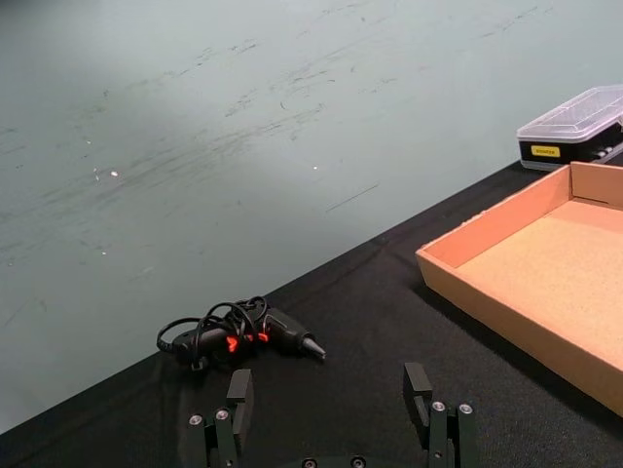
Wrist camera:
distance camera to the point at (x=81, y=370) = 71 centimeters.
distance camera to the point at (x=528, y=388) = 24 centimeters.
distance camera to the point at (x=241, y=216) = 71 centimeters.
distance camera to the point at (x=448, y=307) = 33 centimeters.
distance camera to the point at (x=48, y=389) = 70 centimeters.
distance camera to the point at (x=207, y=241) = 71 centimeters.
camera-to-point at (x=596, y=68) distance = 85 centimeters.
